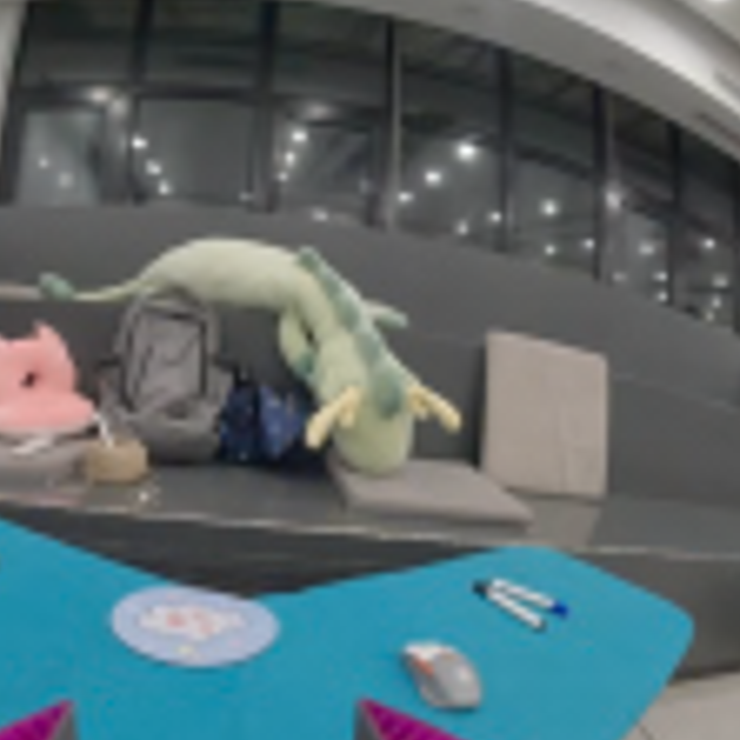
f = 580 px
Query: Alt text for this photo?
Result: A plush dragon is draped over a bench with bags and cushions, behind a table with a few small items on it.
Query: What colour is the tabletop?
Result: The tabletop is bright blue.
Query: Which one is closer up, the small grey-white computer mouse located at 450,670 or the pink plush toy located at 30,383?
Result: the small grey-white computer mouse
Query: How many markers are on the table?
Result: Two
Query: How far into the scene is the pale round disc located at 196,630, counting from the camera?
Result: 0.60 m
